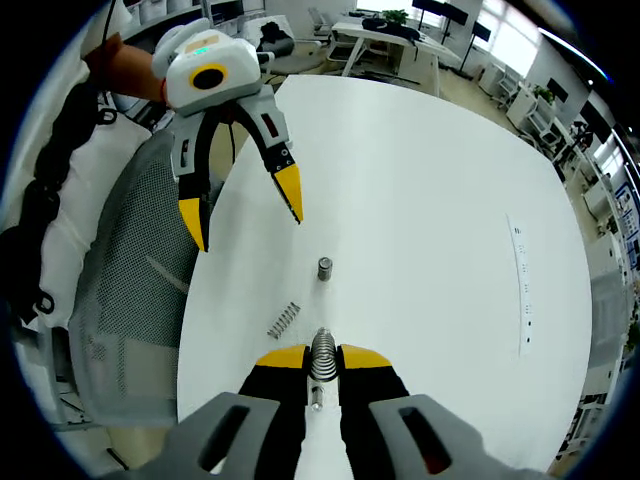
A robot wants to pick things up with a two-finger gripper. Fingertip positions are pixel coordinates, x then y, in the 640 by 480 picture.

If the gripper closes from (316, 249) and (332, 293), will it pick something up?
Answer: Yes

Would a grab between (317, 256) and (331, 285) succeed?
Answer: Yes

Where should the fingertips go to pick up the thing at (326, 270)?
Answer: [[309, 269], [339, 271]]

